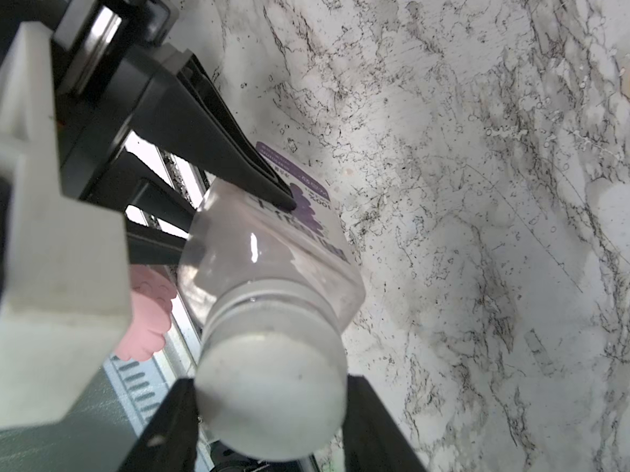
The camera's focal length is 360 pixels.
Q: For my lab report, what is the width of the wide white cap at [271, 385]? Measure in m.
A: About 0.036 meters
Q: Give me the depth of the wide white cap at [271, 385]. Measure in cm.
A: About 8.6 centimeters
